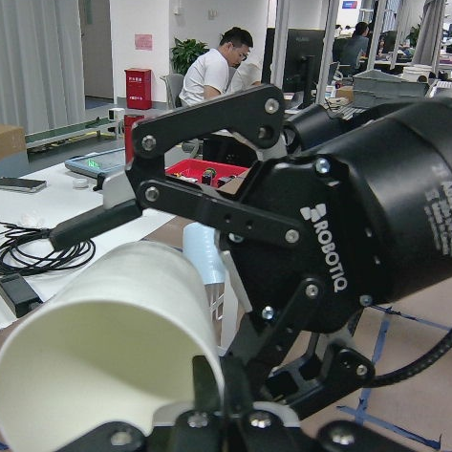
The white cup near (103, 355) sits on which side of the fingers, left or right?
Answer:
Left
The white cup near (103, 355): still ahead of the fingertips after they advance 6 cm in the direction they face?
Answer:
No
